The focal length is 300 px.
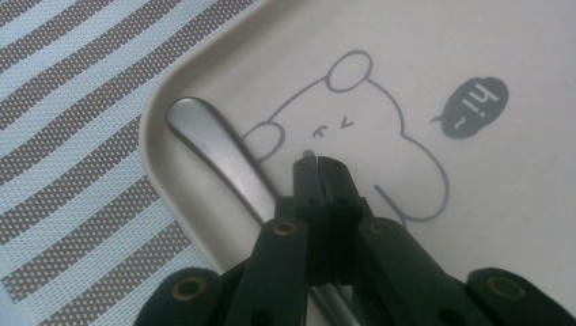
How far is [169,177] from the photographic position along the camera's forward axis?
111mm

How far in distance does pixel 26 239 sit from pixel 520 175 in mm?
194

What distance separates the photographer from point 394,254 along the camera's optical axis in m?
0.060

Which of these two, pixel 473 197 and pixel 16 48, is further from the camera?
pixel 16 48

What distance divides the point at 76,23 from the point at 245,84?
86 millimetres

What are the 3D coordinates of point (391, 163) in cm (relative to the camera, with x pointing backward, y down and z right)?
(-11.4, 0.0, 4.0)

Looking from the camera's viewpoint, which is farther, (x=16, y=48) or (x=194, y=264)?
(x=16, y=48)

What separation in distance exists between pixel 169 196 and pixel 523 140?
0.135m

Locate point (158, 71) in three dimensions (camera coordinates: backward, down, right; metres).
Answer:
(-0.128, -0.040, -0.057)

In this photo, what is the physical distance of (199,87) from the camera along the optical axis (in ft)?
0.394

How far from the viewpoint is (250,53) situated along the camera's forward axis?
4.85 inches

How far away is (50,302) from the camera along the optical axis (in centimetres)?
11.1

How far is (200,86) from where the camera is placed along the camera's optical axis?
0.394 feet

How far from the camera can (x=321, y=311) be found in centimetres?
8.8

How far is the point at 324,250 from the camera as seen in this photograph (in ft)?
0.242

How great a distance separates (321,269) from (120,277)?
0.083 m

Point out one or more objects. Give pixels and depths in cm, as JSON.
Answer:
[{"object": "spoon", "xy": [215, 155], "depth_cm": 11.6}]
